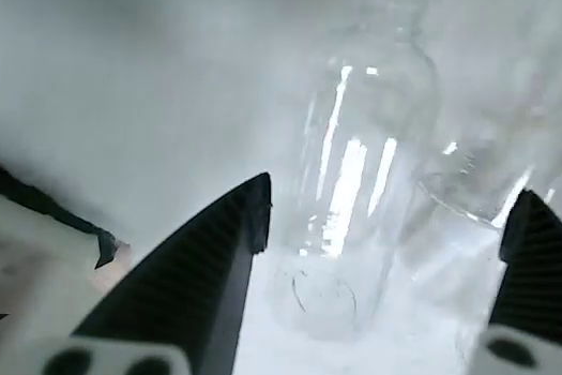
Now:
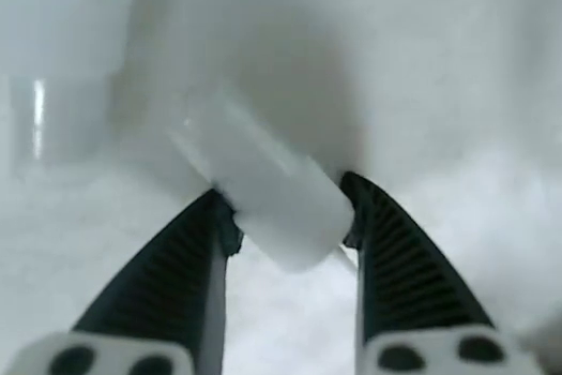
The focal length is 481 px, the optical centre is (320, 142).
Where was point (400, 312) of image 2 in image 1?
on the gripper
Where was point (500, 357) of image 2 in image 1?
on the gripper
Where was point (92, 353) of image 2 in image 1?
on the gripper
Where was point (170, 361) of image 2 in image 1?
on the gripper
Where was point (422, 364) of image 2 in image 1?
on the gripper
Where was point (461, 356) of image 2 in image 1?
on the gripper
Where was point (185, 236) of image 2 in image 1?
on the gripper
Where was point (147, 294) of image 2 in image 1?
on the gripper
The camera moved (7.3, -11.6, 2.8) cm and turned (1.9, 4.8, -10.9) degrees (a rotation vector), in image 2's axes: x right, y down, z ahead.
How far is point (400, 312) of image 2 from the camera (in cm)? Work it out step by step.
In image 1: it moves with the camera, so can't triangulate
Depth by eye ≈ 9.0 cm
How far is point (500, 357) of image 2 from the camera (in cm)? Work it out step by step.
In image 1: it moves with the camera, so can't triangulate
Depth by eye ≈ 7.8 cm
